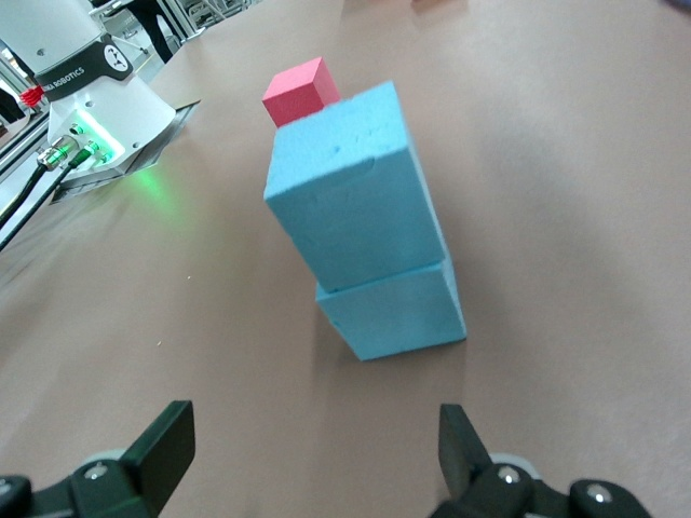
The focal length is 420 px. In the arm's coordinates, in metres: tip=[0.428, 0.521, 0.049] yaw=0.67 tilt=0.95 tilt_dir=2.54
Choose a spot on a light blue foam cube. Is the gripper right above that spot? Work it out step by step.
Light blue foam cube: pixel (404, 312)
Going straight down, the gripper lands at: (373, 461)
Offset right in the image ~ 0.032 m
Offset up in the image ~ 0.059 m
Image right, in the arm's axes = (cos(yaw), sin(yaw)) = (cos(0.67), sin(0.67)) = (0.784, 0.621)
Image up, in the arm's axes = (-sin(yaw), cos(yaw)) = (-0.621, 0.784)
Move = offset right * image right + offset up * image up = 0.032 * (0.784, 0.621) + 0.059 * (-0.621, 0.784) = (-0.012, 0.066) m
Target = tip + move = (0.428, 0.521) + (-0.012, 0.066) = (0.416, 0.587) m
Distance to move = sqrt((-0.012)**2 + 0.066**2) = 0.067 m
Lined up (within 0.02 m)? 0.067 >= 0.02, so no
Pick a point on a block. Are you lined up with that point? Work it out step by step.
Block: pixel (303, 89)
Going straight down, the gripper lands at: (373, 461)
Offset right in the image ~ -0.034 m
Offset up in the image ~ 0.346 m
Image right, in the arm's axes = (cos(yaw), sin(yaw)) = (cos(0.67), sin(0.67)) = (0.784, 0.621)
Image up, in the arm's axes = (-sin(yaw), cos(yaw)) = (-0.621, 0.784)
Move = offset right * image right + offset up * image up = -0.034 * (0.784, 0.621) + 0.346 * (-0.621, 0.784) = (-0.242, 0.250) m
Target = tip + move = (0.428, 0.521) + (-0.242, 0.250) = (0.186, 0.771) m
Distance to move = sqrt((-0.242)**2 + 0.250**2) = 0.348 m
Lined up (within 0.02 m)? 0.348 >= 0.02, so no
